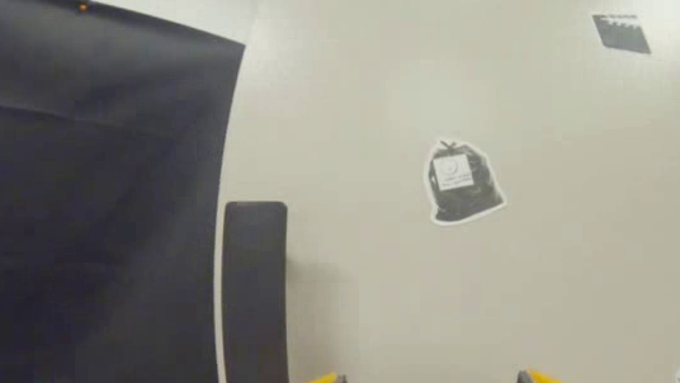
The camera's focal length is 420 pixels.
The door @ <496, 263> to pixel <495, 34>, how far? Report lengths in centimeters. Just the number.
16.6
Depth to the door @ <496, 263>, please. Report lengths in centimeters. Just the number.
19.5
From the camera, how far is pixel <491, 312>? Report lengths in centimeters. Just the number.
18.8
